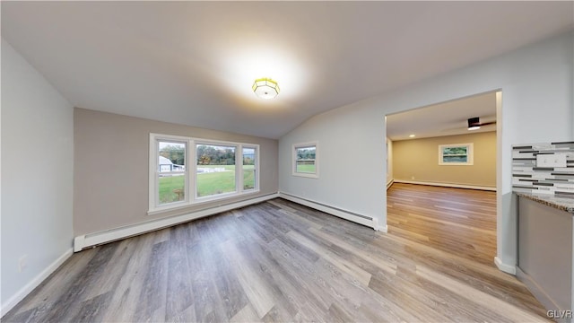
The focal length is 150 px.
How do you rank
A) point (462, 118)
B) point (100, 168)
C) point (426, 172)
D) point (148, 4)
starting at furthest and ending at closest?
point (426, 172) → point (462, 118) → point (100, 168) → point (148, 4)

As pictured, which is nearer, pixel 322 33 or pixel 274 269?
pixel 322 33

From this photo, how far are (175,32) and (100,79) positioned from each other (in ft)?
4.32

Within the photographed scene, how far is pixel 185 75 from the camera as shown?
1895 millimetres

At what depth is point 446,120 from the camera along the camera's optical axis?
13.5ft

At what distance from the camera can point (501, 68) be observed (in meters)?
1.63

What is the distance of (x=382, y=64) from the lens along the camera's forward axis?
179 centimetres

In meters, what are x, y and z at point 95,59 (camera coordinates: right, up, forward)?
(-1.97, 1.05, 1.57)

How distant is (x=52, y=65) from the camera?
5.09 ft

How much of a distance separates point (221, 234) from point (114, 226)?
1.60m

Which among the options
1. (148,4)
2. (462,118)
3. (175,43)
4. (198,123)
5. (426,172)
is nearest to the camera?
(148,4)

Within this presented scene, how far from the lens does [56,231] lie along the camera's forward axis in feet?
5.99

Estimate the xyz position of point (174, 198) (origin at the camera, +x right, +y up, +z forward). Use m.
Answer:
(-2.26, -0.75, 3.07)

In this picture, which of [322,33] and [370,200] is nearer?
[322,33]

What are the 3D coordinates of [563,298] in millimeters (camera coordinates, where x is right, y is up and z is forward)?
(2047, -1012, 1133)

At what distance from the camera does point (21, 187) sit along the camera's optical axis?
55.2 inches

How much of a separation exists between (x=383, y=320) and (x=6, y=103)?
3.54 metres

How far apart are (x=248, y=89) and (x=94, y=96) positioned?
6.55 feet

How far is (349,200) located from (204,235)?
2692mm

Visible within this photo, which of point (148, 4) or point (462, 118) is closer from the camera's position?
point (148, 4)

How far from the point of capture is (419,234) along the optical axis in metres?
2.46

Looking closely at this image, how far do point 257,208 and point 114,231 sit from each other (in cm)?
244

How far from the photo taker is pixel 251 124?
3582 millimetres
